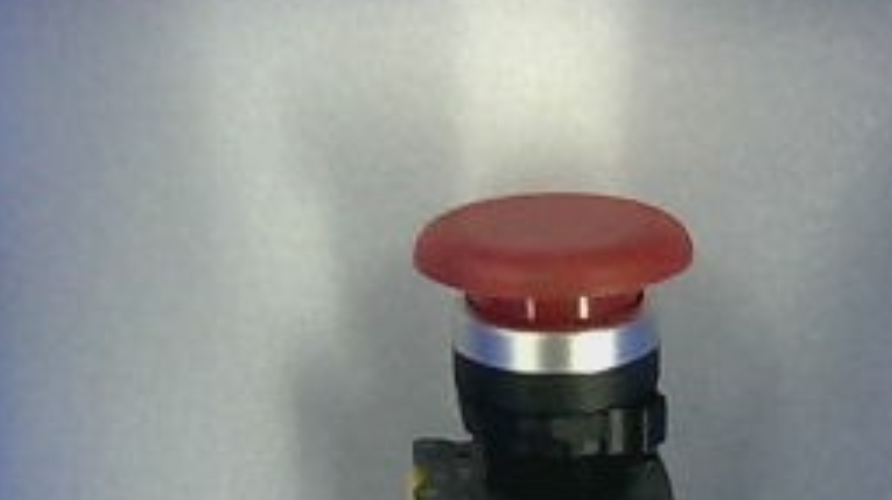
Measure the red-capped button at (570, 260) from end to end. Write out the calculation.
Real span: about 3.7 cm
Opposite edges: (414, 260), (687, 260)
Span in the image = 687 - 414 = 273 px
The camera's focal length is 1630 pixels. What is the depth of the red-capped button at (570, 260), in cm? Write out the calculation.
Depth = focal length * real span / span in the image = 1630 * 3.7 / 273 = 22.1 cm
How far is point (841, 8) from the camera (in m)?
0.243
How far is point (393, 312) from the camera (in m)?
0.251
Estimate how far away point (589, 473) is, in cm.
22.5
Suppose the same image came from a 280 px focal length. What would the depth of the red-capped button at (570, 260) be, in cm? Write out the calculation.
Depth = focal length * real span / span in the image = 280 * 3.7 / 273 = 3.8 cm
